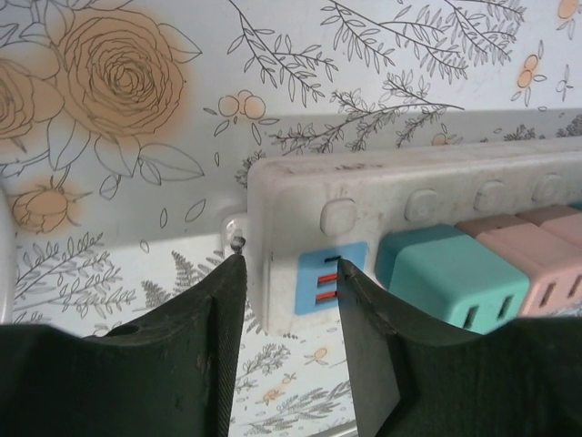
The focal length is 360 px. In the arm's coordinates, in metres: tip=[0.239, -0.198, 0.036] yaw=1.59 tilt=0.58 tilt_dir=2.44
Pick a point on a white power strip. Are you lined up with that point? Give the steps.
White power strip: pixel (332, 204)
Going straight down, the gripper lands at: (290, 264)
Offset right in the picture ≈ 0.016 m
Offset up in the picture ≈ 0.027 m
Picture right, in the arm's axes = (cos(yaw), sin(yaw)) = (cos(1.59), sin(1.59)) = (-0.019, 1.000)
Picture up, in the arm's axes = (-sin(yaw), cos(yaw)) = (-1.000, -0.019)
Move = offset right · picture right + offset up · picture up = 0.016 · (-0.019, 1.000) + 0.027 · (-1.000, -0.019) = (-0.027, 0.015) m
Target = tip + move = (0.239, -0.198) + (-0.027, 0.015) = (0.212, -0.183) m
Distance to move = √((-0.027)² + 0.015²) = 0.031 m
Lined up (within 0.02 m)? 0.031 ≥ 0.02, so no
